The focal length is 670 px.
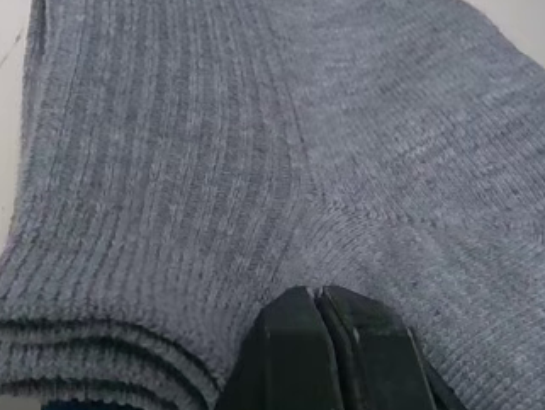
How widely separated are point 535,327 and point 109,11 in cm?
8.3

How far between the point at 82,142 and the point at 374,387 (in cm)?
5.6

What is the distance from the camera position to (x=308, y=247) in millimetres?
101

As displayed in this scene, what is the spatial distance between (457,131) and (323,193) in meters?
0.03

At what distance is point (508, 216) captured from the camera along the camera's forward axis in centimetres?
10.7

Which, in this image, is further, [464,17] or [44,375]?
[464,17]

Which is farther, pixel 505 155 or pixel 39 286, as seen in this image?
pixel 505 155

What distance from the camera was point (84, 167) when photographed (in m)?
0.10

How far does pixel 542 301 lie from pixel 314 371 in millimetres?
45

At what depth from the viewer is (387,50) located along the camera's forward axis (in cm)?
12.8

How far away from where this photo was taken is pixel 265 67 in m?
0.12

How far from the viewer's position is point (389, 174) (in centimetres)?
11.1

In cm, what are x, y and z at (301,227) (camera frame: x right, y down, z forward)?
(0.4, 0.3, 10.3)

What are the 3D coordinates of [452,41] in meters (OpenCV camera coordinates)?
(0.034, -0.031, 0.130)

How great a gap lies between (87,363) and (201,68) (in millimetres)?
53

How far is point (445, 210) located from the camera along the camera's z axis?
0.354 feet

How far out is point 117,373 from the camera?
8.1 cm

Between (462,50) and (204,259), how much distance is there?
68mm

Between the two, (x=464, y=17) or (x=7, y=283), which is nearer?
(x=7, y=283)

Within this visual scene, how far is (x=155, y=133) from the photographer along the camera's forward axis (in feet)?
0.34

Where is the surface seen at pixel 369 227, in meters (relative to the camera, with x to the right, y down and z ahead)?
(0.015, 0.004, 0.105)
